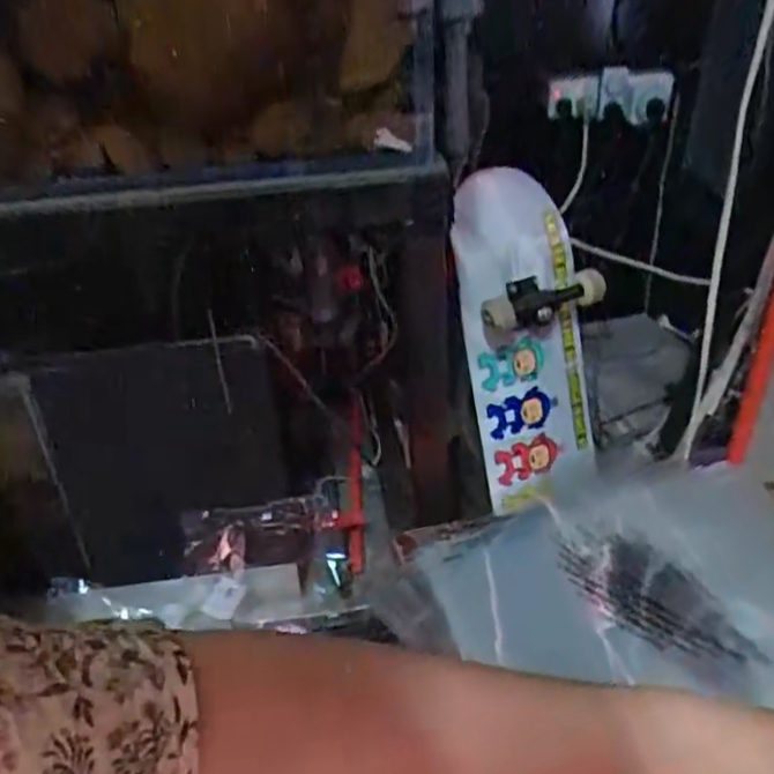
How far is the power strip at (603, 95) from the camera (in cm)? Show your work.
Endpoints: (548, 90), (670, 99)
Actual size ≈ 27.3 cm
Apparent size = √((670 − 548)² + (99 − 90)²) = 122 px
Focal length ≈ 760 px
Depth = focal length × actual size / apparent size = 760 × 27.3 / 122 = 170.1 cm
